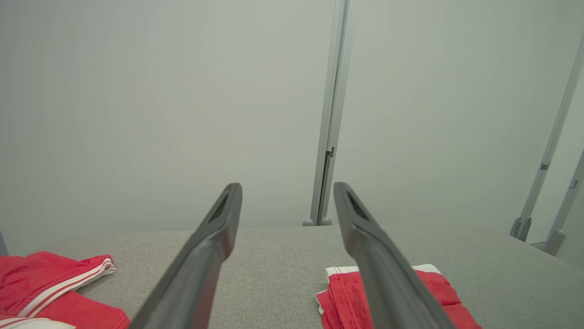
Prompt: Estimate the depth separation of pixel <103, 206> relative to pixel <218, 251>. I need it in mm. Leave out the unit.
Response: 569

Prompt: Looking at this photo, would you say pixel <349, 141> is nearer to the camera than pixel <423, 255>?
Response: Nope

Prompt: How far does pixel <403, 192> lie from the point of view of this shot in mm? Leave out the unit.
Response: 870

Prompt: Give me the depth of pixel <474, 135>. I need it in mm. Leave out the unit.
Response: 848

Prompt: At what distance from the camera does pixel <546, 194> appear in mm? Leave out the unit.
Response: 920

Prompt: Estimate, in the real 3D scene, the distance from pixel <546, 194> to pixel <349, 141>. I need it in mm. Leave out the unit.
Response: 904

